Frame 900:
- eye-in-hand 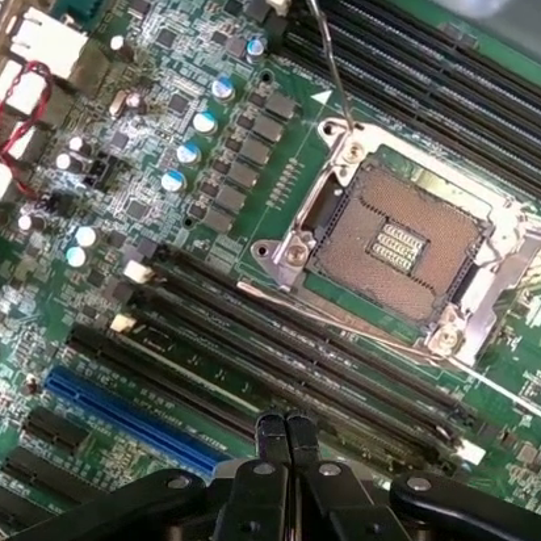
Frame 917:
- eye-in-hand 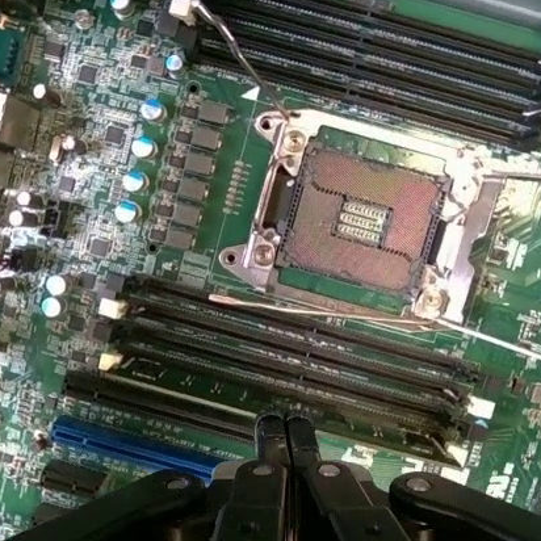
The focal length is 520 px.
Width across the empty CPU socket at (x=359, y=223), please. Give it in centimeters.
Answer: around 5.8 cm
